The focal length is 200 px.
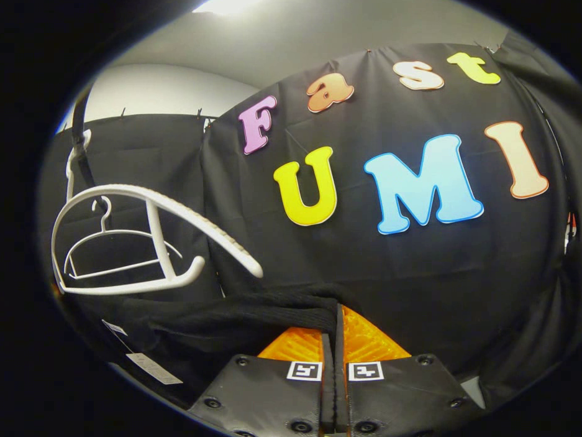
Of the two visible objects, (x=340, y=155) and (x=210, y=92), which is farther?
(x=210, y=92)

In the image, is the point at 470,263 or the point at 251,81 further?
the point at 251,81

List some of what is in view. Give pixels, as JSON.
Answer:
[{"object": "bare hanger", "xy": [152, 204]}]

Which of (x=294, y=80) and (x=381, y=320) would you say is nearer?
(x=381, y=320)

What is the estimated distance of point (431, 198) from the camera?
1.574ft

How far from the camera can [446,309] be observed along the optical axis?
422 millimetres

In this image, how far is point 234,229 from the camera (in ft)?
3.172

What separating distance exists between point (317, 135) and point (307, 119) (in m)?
0.123

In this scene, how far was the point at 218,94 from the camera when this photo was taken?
1961 millimetres

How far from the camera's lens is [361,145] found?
0.636 m

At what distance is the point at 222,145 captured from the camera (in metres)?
1.089

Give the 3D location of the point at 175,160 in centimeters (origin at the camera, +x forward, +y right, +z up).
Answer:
(108.4, -77.2, 41.1)

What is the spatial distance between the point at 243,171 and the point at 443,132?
0.908 m

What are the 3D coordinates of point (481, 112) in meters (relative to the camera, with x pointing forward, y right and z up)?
(0.332, 0.595, 0.421)

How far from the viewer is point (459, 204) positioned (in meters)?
0.420

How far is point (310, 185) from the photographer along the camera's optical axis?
75.7cm

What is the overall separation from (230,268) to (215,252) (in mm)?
157

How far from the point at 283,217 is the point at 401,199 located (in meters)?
0.462
